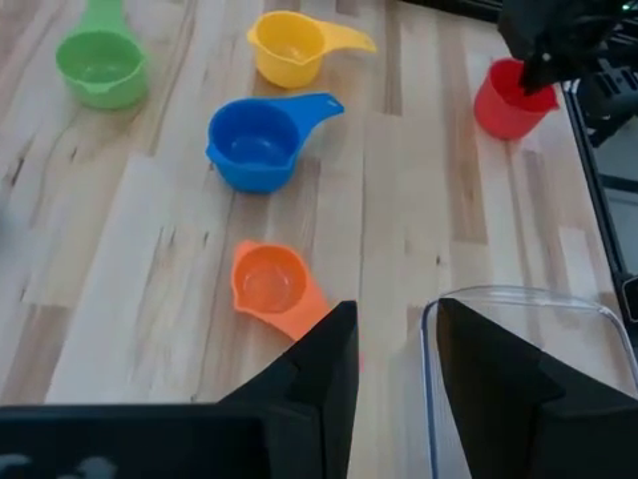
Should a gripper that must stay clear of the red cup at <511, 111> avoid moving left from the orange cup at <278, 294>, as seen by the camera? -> No.
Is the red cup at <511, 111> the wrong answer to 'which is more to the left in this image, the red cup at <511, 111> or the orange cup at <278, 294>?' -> Yes.
